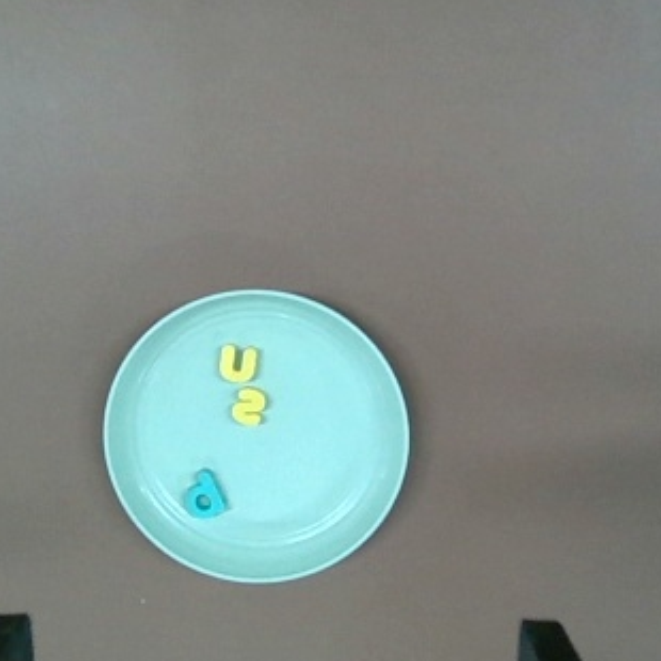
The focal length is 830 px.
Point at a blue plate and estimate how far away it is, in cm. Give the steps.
Location: (259, 472)
Edges: (105, 436), (408, 436)
Span in the image = 408 - 105 = 303 px
Physical span ~ 19.9 cm
Depth = focal length * physical span / span in the image = 830 * 19.9 / 303 = 54.5 cm
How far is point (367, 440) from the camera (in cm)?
55.3
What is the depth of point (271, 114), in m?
0.525
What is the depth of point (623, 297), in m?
0.544
